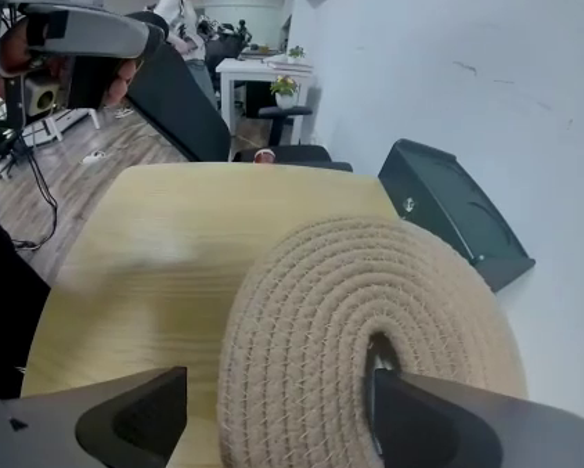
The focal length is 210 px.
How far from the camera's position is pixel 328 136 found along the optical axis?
1082mm

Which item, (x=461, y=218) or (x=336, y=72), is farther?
(x=336, y=72)

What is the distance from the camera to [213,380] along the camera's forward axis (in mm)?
138

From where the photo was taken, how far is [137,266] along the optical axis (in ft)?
0.639

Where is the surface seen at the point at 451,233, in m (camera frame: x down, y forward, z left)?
(-0.006, 0.207, -0.180)

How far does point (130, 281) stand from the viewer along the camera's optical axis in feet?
0.597

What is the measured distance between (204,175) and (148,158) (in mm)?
1660

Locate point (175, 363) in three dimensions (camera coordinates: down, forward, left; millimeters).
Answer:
(106, 141, 99)

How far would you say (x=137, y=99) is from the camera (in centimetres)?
37.4

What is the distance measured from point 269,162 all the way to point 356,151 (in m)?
0.331

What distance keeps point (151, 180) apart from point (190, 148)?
0.280 meters

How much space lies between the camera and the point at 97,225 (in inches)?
8.77

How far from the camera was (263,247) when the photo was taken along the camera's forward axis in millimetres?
235

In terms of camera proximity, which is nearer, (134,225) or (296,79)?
(134,225)

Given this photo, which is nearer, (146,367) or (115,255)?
(146,367)

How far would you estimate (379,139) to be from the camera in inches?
23.99

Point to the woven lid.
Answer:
(314, 328)

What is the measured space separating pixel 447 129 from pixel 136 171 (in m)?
0.575

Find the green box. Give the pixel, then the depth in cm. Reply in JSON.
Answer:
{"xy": [454, 208], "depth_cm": 23.5}
